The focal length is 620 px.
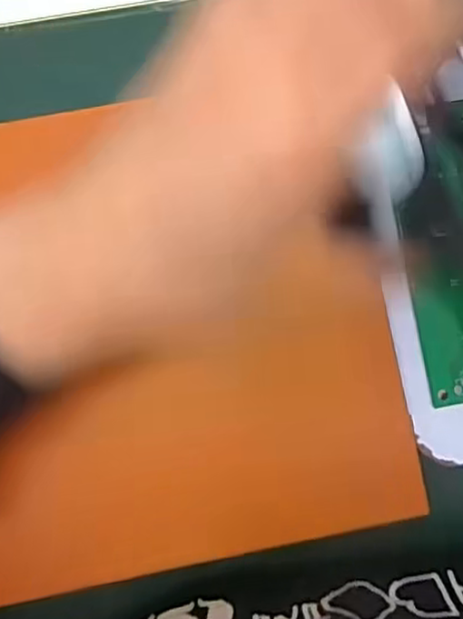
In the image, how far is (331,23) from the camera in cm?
15.3

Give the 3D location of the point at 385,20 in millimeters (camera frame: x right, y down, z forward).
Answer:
(41, -77, 151)

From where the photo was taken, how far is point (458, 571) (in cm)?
26.9

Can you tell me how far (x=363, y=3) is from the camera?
151mm

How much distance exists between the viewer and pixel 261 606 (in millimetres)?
262

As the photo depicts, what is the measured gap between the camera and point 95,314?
0.18 m

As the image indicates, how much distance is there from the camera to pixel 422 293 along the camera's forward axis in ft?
0.93

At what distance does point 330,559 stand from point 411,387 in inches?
3.08

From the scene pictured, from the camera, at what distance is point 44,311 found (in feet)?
0.59

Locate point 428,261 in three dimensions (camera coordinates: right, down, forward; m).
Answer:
(0.091, -0.024, 0.282)

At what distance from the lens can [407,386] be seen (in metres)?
0.29

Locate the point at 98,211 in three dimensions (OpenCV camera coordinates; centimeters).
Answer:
(-3.7, -2.9, 17.8)

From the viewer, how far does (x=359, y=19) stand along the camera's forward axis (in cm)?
15.2

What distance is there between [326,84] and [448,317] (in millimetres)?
161
